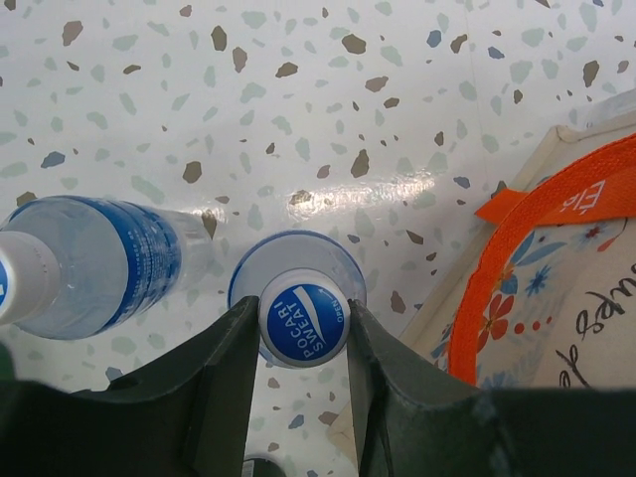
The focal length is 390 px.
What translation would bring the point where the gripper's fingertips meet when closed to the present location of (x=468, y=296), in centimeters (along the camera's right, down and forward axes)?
(8.9, 0.6, 6.9)

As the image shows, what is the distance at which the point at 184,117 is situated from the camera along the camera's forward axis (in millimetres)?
317

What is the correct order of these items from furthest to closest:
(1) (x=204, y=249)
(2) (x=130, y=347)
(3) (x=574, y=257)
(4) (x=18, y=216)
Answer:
(2) (x=130, y=347) > (1) (x=204, y=249) > (3) (x=574, y=257) > (4) (x=18, y=216)

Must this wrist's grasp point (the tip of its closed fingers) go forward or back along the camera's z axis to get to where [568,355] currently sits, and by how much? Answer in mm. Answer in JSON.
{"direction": "forward", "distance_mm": 22}

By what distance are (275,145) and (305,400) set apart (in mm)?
219

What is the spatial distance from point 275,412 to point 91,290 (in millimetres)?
227

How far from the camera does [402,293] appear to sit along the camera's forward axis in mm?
339

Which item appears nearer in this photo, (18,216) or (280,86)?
(18,216)

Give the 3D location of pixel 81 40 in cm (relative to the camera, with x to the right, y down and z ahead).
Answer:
(-19.5, -16.2, 30.8)

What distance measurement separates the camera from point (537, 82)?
34.5 centimetres

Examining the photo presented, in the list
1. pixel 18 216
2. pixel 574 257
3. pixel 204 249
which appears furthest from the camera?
pixel 204 249

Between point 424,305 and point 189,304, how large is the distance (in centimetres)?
20.1

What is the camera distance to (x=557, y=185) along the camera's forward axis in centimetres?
19.9

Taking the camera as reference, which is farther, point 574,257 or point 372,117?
point 372,117

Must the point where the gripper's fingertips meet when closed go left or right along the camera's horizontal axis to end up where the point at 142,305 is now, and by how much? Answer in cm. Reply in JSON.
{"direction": "left", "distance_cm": 7.9}

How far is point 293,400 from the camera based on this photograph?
332 millimetres

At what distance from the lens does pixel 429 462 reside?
53mm

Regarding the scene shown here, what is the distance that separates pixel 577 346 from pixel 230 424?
0.496ft

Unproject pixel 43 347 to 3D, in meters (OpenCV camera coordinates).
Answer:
(-0.229, 0.086, 0.312)

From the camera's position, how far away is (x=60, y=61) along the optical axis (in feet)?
1.008

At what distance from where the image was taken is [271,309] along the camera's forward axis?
12.5cm

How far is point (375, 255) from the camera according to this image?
1.100 feet

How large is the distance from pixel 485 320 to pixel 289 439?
19.8 centimetres

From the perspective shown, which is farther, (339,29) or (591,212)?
(339,29)

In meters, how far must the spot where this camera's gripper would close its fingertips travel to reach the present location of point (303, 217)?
0.186

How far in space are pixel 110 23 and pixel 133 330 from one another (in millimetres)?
251

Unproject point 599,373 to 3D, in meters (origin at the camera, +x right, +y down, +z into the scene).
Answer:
(0.109, 0.052, 0.151)
